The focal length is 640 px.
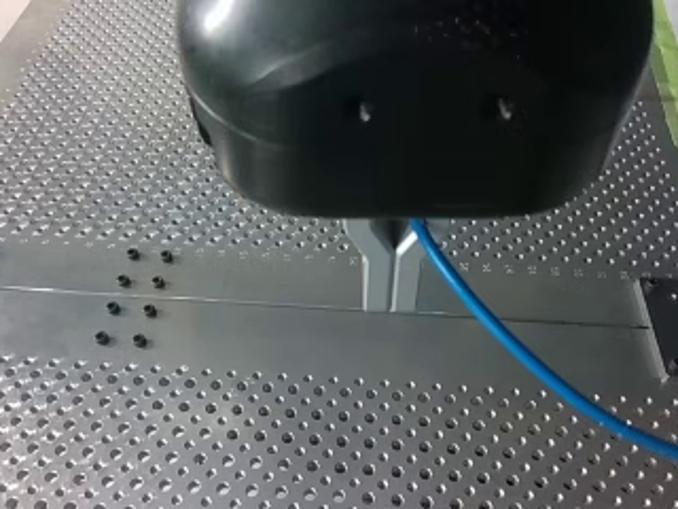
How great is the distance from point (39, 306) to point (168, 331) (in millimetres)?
114

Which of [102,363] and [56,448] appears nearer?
[56,448]

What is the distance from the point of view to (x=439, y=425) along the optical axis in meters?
0.473

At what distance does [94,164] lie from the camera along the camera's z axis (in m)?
0.658

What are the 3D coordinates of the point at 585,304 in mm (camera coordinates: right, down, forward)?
(210, 42, 548)

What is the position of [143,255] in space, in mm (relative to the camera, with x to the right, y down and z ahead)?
(-175, 1, 578)

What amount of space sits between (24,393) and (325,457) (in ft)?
0.766

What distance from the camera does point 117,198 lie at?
0.626m

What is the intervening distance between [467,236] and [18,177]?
1.455 ft

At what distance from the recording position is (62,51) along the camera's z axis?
79.2 centimetres

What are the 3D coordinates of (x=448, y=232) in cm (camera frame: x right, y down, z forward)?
(10.2, -2.1, 60.2)

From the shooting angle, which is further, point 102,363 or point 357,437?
point 102,363

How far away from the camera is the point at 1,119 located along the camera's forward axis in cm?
70.3

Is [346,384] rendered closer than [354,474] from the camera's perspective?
No

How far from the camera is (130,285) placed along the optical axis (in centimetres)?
55.5

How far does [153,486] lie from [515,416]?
0.869 feet

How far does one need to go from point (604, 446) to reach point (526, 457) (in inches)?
2.31

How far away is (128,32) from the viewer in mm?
823

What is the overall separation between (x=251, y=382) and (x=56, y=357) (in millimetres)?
157

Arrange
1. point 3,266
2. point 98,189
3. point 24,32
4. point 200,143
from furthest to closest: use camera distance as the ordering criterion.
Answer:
point 24,32 > point 200,143 > point 98,189 > point 3,266

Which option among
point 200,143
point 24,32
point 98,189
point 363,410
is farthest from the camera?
point 24,32

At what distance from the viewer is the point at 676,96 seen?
748 millimetres

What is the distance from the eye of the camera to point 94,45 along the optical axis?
31.59 inches
